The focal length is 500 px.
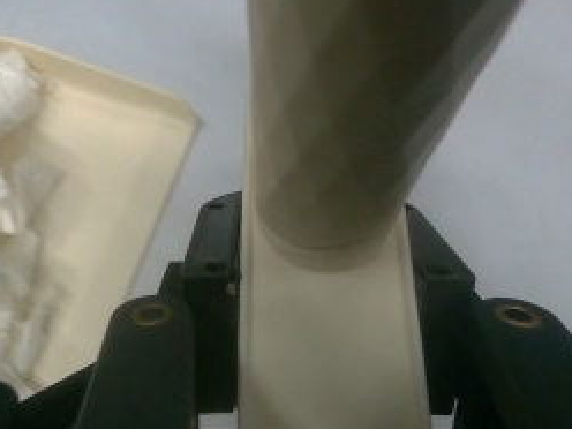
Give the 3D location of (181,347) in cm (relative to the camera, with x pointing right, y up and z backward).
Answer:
(-1.4, -1.8, -6.6)

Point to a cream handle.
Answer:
(333, 374)

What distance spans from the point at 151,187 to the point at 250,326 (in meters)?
0.130

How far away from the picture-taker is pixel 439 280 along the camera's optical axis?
3.14 inches

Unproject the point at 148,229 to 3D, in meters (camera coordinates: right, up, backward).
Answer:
(-0.052, -0.006, -0.186)

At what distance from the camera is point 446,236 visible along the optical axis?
19.6 centimetres

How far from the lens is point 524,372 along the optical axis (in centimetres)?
6.2

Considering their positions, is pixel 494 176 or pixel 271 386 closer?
pixel 271 386

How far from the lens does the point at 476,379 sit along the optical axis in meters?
0.068

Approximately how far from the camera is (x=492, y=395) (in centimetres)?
6.2

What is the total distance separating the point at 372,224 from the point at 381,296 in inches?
0.47

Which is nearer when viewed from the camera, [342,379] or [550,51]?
[342,379]

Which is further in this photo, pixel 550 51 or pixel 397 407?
pixel 550 51

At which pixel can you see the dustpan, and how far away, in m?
(102, 176), 0.195 m

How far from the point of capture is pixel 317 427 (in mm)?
69

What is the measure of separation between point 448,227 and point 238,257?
0.436ft

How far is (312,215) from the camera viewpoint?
2.84 inches

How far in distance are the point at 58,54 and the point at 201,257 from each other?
0.587 ft

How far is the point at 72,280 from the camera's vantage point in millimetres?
176
